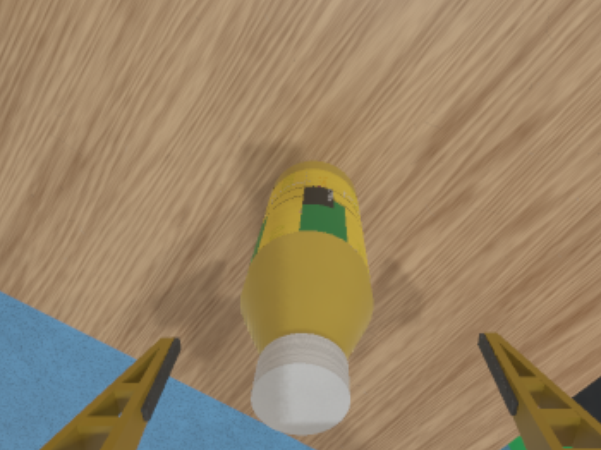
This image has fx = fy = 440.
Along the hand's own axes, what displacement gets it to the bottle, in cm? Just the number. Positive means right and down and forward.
(-0.8, -0.8, +1.1)
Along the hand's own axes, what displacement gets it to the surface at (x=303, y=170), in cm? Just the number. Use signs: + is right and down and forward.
(-1.4, -1.9, +11.9)
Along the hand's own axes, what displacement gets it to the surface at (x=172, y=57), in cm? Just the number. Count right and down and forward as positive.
(-8.2, -7.7, +13.5)
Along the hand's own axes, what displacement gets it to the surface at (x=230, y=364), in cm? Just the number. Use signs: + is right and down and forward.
(-7.3, +13.8, +13.9)
